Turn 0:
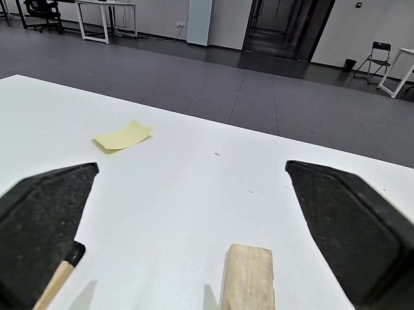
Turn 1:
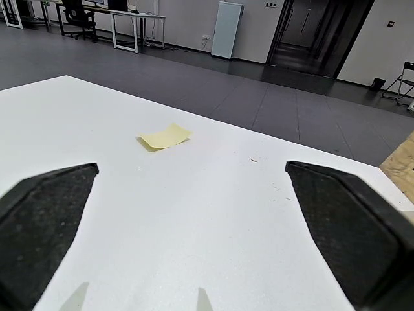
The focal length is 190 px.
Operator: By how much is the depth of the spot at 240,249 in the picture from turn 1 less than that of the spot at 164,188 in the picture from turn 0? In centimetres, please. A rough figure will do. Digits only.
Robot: 6
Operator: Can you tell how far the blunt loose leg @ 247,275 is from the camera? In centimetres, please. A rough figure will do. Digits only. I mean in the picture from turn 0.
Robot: 17
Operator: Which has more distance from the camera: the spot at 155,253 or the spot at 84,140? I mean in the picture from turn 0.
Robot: spot at 84,140
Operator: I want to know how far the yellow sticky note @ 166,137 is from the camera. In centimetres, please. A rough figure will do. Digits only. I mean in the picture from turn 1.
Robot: 36
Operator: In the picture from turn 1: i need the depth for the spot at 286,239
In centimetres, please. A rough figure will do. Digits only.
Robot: 22
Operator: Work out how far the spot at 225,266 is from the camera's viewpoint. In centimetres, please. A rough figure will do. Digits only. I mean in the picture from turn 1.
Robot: 18
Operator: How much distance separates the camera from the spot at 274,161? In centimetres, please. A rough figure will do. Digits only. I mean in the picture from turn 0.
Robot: 33
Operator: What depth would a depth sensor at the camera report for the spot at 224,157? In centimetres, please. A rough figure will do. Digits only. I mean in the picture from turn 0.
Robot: 33
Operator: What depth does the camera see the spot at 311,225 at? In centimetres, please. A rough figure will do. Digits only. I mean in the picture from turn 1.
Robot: 8
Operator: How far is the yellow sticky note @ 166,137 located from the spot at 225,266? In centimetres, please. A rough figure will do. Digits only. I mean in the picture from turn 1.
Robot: 24
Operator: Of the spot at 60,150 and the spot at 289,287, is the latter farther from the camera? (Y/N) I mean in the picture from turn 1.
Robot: N
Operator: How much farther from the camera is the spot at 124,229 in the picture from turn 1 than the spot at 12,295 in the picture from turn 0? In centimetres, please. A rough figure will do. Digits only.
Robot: 15
